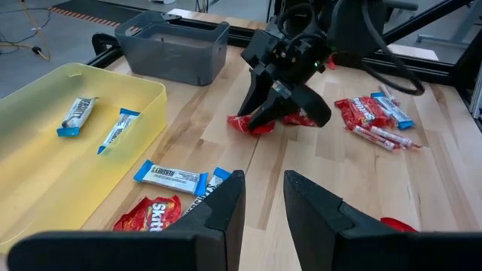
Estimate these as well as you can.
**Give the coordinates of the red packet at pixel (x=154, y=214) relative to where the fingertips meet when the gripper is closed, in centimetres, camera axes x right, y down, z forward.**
[-11.1, 6.8, 16.7]

